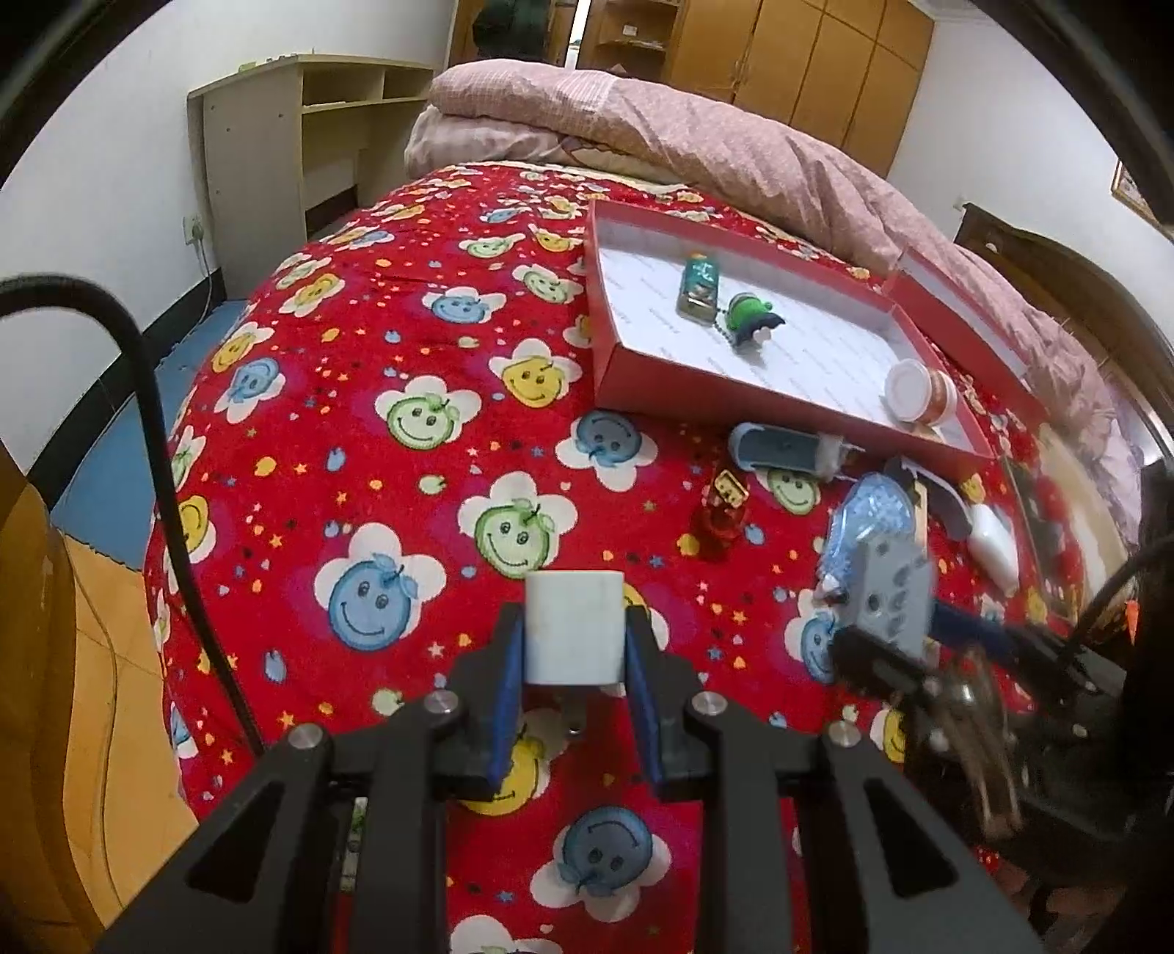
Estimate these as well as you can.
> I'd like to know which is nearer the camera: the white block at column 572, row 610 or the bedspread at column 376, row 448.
the white block
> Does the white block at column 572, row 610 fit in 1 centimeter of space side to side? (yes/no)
no
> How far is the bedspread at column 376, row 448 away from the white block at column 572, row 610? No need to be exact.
4 inches
